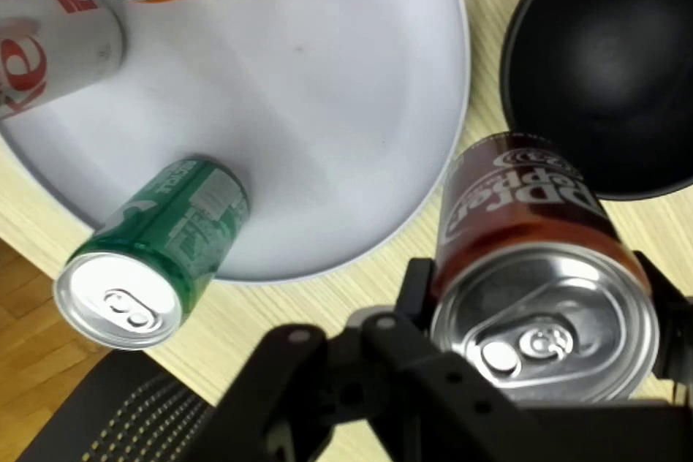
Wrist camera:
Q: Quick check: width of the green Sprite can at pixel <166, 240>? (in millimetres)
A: 55 mm
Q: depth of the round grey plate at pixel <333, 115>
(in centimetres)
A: 29.9 cm
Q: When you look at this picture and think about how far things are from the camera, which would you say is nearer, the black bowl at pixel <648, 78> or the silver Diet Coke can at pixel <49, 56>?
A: the silver Diet Coke can
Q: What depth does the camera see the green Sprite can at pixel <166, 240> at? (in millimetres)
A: 243 mm
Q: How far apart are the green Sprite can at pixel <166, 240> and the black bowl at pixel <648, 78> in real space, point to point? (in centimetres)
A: 24.8 cm
